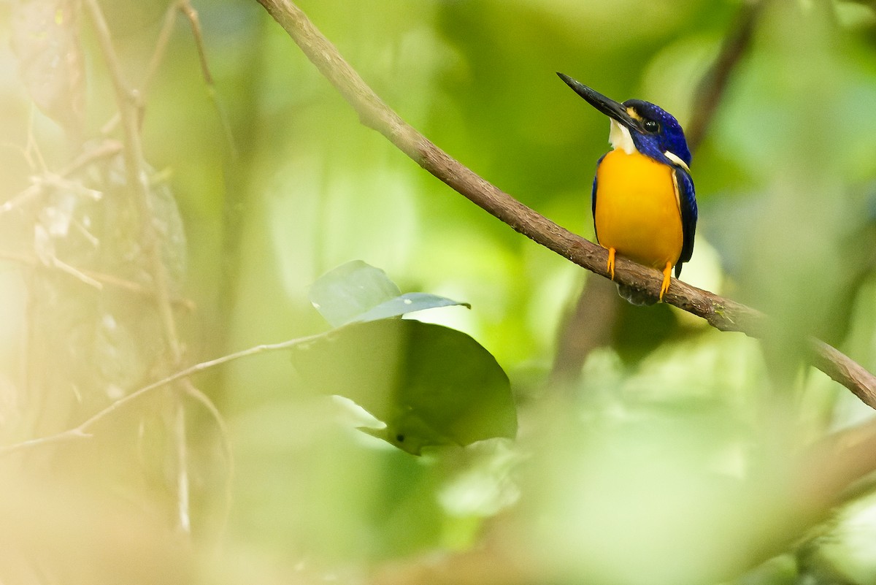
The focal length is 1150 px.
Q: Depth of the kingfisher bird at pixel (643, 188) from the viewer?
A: 591 mm.
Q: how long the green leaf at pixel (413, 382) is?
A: 90 mm.
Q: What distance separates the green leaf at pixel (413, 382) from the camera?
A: 453 mm.
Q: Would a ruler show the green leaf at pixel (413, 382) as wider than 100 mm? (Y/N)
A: N.
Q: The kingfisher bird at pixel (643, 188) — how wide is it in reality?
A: 51 mm.
